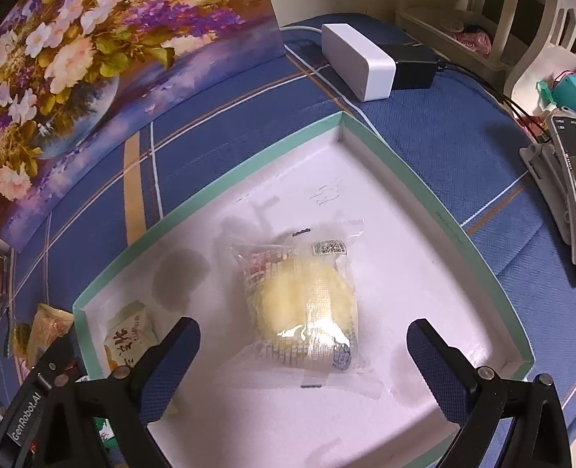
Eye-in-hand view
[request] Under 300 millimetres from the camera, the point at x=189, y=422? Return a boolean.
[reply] true
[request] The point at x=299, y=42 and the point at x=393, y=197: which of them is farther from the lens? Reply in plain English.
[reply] From the camera's viewpoint, the farther of the point at x=299, y=42 and the point at x=393, y=197 is the point at x=299, y=42.
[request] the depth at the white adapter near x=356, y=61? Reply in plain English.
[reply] The estimated depth of the white adapter near x=356, y=61 from the camera is 186 millimetres.
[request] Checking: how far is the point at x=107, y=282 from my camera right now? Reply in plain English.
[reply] From the lens, the point at x=107, y=282 is about 173 millimetres away.
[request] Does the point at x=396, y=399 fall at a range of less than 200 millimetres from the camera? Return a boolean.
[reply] true
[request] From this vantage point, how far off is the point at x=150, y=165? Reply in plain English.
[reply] From where the picture was taken, the point at x=150, y=165 is about 237 millimetres away.
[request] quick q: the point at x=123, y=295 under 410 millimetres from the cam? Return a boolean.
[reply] true
